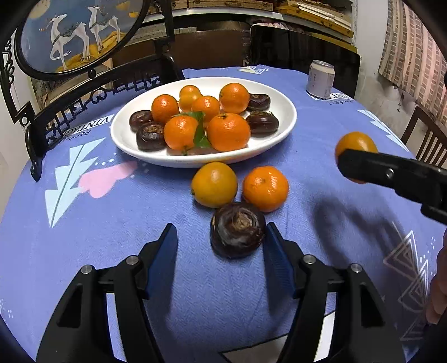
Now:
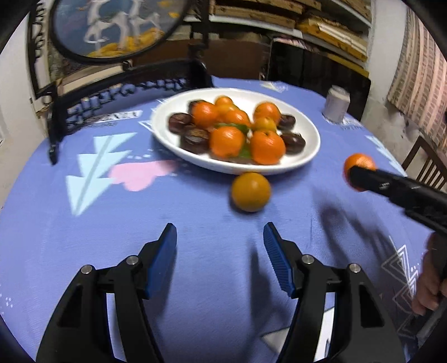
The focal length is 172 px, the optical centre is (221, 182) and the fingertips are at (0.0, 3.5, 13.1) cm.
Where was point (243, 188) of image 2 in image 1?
[203, 182]
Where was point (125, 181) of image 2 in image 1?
[90, 188]
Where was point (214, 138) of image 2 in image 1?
[165, 131]
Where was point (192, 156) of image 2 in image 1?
[144, 154]
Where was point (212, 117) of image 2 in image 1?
[169, 110]
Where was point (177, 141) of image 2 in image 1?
[135, 140]
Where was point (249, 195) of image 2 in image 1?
[210, 188]
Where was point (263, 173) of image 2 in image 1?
[226, 161]
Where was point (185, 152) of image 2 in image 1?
[136, 152]
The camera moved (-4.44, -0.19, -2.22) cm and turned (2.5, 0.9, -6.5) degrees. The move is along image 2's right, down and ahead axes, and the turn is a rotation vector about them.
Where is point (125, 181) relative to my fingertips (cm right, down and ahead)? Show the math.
In image 1: (90, 188)
Lens distortion: too large to triangulate
Depth ~ 18.2 cm
Right of the camera ~ -11.4 cm
Down from the camera ~ -0.2 cm
Offset = (right, down, depth) - fingertips = (-11.4, -0.2, 18.2) - (0.0, 3.5, 13.1) = (-11.4, -3.7, 5.1) cm
Between the fingers? no
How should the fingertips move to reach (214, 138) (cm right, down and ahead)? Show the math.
In image 1: (165, 131)
Lens distortion: small
Without the rotation = (165, 131) rotated by (-2.5, -0.9, 6.5) degrees = (168, 133)
Shift in x = 168 - 214 = -46 px
Pixels from centre = 168 - 221 = -53 px
Depth = (focal length * move right - pixels from centre * move ahead) / shift = (172 * (-4.44) - (-53) * (-2.22)) / (-46) = (-763.68 - 117.66) / (-46) = -881.34 / (-46) = 19.2 cm
Right of the camera = (x - centre x) * depth / focal length = (214 - 221) * 19.2 / 172 = -0.8 cm
Down from the camera = (y - centre y) * depth / focal length = (138 - 182) * 19.2 / 172 = -4.9 cm
Offset = (right, down, depth) - fingertips = (-0.8, -4.9, 19.2) - (0.0, 3.5, 13.1) = (-0.8, -8.4, 6.1) cm
Between the fingers? no
